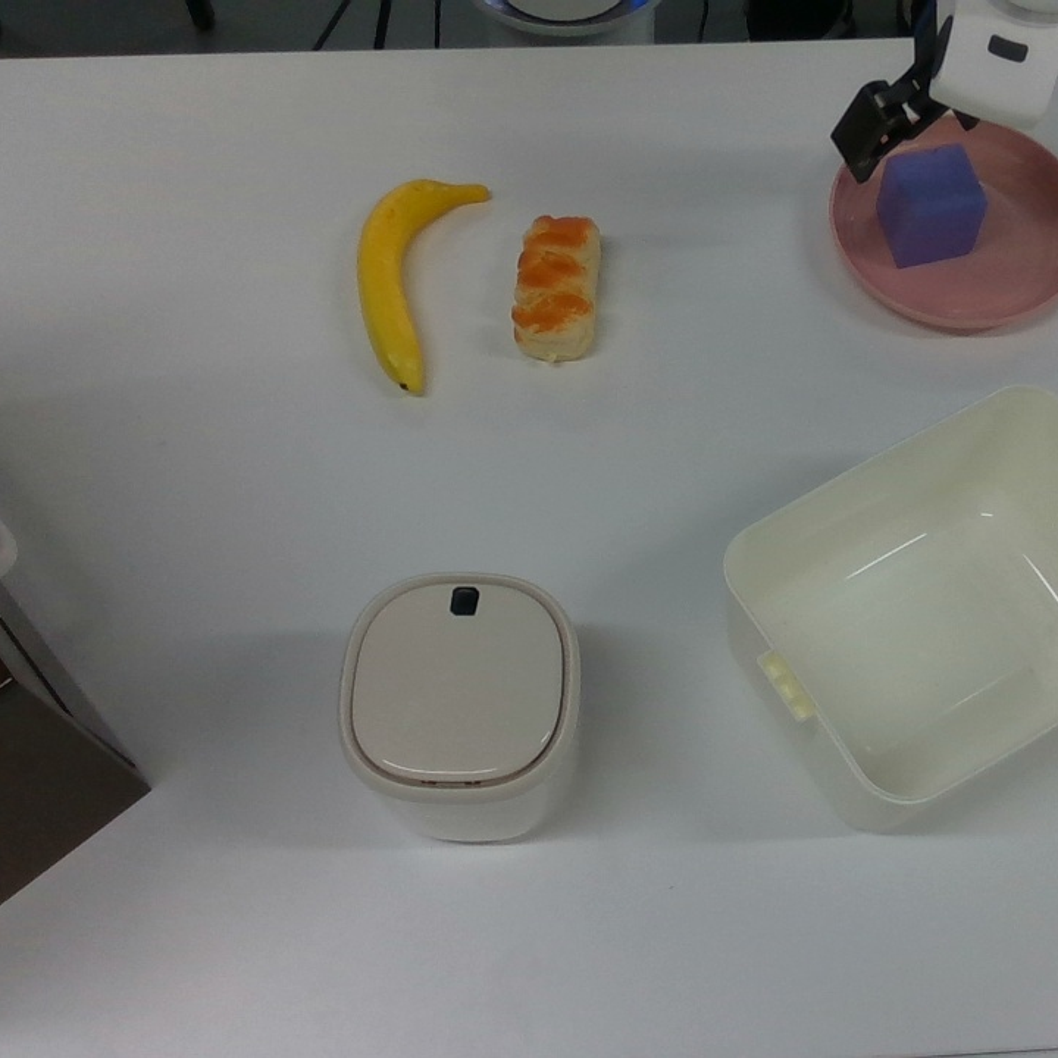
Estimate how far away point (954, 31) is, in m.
0.713
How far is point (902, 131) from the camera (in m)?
0.848
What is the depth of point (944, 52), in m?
0.721
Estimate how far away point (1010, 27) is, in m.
0.712
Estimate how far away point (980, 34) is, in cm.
71.2
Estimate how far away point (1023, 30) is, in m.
0.712
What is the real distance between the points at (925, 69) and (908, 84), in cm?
2.2
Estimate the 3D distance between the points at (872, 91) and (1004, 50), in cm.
11.2
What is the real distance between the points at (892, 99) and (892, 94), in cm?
0.3
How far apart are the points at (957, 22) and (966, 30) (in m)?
0.006
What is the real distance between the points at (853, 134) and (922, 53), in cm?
7.6
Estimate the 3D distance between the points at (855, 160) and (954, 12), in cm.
14.9
